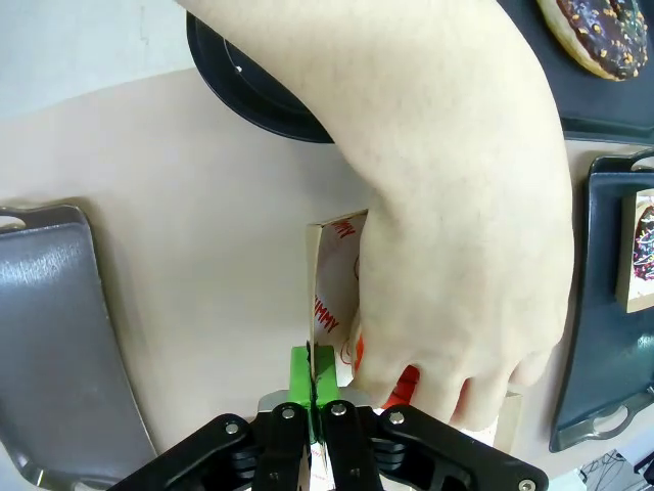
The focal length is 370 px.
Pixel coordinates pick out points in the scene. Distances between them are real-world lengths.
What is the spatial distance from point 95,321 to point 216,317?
0.436 ft

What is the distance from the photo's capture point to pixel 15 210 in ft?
0.95

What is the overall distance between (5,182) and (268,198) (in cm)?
29.8

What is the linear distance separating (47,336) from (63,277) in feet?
0.26

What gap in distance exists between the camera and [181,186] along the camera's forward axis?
1.027 feet

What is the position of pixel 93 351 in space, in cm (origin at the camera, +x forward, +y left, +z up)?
(33.5, 24.2, -10.5)

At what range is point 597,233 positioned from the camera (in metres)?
0.35

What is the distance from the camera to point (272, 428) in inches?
3.66

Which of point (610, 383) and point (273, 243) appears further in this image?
point (610, 383)

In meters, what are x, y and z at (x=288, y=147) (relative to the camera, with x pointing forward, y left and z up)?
(0.313, 0.027, 0.091)

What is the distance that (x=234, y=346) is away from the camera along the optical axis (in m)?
0.35

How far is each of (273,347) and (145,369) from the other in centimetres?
14.1

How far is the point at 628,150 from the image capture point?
12.52 inches

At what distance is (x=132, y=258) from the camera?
323 mm

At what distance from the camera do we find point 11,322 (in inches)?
12.66

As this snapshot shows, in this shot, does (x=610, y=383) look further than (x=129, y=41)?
Yes

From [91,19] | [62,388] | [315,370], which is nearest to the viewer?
[315,370]

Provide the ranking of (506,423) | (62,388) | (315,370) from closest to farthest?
(315,370)
(62,388)
(506,423)

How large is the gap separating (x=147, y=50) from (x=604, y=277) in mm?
561

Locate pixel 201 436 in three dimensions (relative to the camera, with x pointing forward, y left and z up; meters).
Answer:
(0.088, 0.032, -0.049)

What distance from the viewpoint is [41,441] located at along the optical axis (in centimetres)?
35.5

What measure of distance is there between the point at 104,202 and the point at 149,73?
0.13m

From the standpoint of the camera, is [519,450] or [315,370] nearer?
[315,370]
